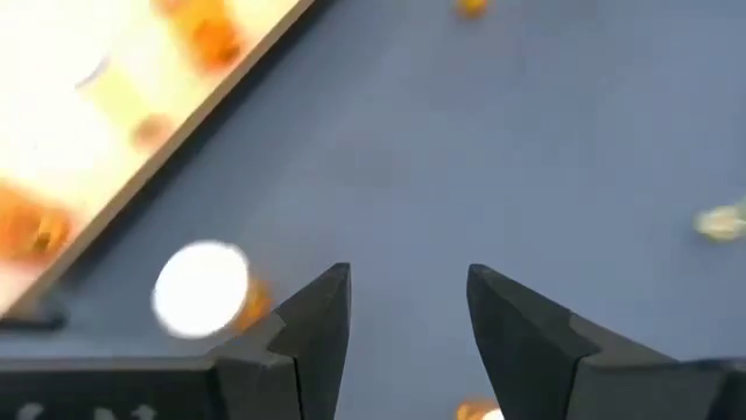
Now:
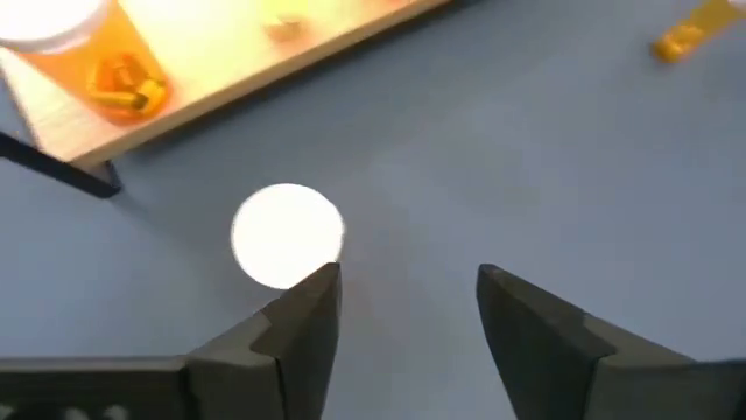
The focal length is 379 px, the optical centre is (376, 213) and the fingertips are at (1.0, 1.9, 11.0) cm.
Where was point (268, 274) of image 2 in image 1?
[196, 323]
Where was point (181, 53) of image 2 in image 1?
[66, 184]
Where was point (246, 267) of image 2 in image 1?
[174, 325]
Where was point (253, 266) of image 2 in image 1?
[181, 322]
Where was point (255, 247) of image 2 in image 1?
[178, 307]
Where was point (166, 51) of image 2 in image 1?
[53, 189]
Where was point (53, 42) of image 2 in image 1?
out of view
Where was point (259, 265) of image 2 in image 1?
[185, 319]
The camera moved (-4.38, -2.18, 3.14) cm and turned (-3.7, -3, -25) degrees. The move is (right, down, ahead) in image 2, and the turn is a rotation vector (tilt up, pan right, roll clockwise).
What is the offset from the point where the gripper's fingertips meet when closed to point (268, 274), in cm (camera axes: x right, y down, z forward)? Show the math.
Match in image 1: (196, 323)
Lens distortion: small
Without the rotation = (196, 323) rotated by (3.7, 3, 25) degrees = (198, 217)
Parallax in x = 198 - 268 = -70 px
Pixels from centre = 198 - 376 = -178 px
Depth = (focal length × move right - pixels from centre × move ahead) / parallax = (379 × (-4.38) - (-178) × 3.14) / (-70) = (-1660.02 - (-558.92)) / (-70) = -1101.1 / (-70) = 15.7 cm
Right of the camera = (x - centre x) × depth / focal length = (268 - 376) × 15.7 / 379 = -4.5 cm
Down from the camera = (y - centre y) × depth / focal length = (274 - 213) × 15.7 / 379 = 2.5 cm
Offset = (right, down, depth) - fingertips = (-4.5, 2.5, 15.7) - (1.0, 1.9, 11.0) = (-5.5, 0.6, 4.7) cm
Is that point where the fingertips would close? no
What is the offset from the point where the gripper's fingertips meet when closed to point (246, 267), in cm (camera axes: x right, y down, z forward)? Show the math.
Match in image 1: (174, 325)
Lens distortion: small
Without the rotation = (174, 325) rotated by (3.7, 3, 25) degrees = (178, 209)
Parallax in x = 178 - 246 = -68 px
Pixels from centre = 178 - 376 = -198 px
Depth = (focal length × move right - pixels from centre × move ahead) / parallax = (379 × (-4.38) - (-198) × 3.14) / (-68) = (-1660.02 - (-621.72)) / (-68) = -1038.3 / (-68) = 15.3 cm
Right of the camera = (x - centre x) × depth / focal length = (246 - 376) × 15.3 / 379 = -5.2 cm
Down from the camera = (y - centre y) × depth / focal length = (267 - 213) × 15.3 / 379 = 2.2 cm
Offset = (right, down, depth) - fingertips = (-5.2, 2.2, 15.3) - (1.0, 1.9, 11.0) = (-6.2, 0.3, 4.3) cm
Is that point where the fingertips would close? no
